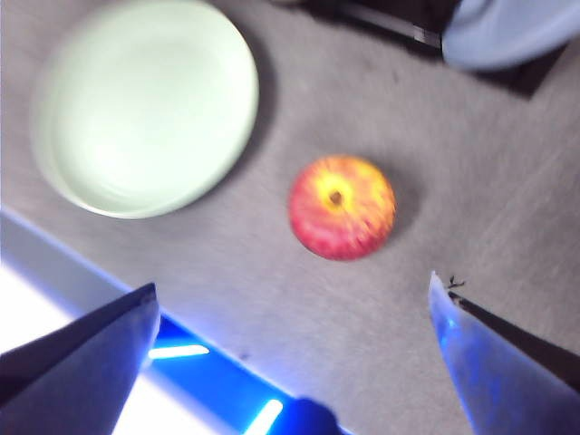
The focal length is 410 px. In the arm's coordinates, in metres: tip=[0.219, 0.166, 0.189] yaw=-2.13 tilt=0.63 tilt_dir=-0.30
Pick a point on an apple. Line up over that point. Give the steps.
Apple: pixel (342, 207)
Where the gripper would land: (339, 306)
Gap right in the picture ≈ 0.007 m
Gap up in the picture ≈ 0.064 m
Picture right, in the arm's axes = (cos(yaw), sin(yaw)) = (cos(-2.13), sin(-2.13)) = (-0.531, -0.848)
Picture up, in the arm's axes = (-sin(yaw), cos(yaw)) = (0.848, -0.531)
Move = gap right × picture right + gap up × picture up = 0.007 × (-0.531, -0.848) + 0.064 × (0.848, -0.531) = (0.051, -0.040) m
Target = tip + move = (0.219, 0.166) + (0.051, -0.040) = (0.270, 0.126) m
Length of the move = √(0.051² + (-0.040)²) = 0.065 m
Lined up before moving (within 0.02 m)? 0.065 ≥ 0.02, so no
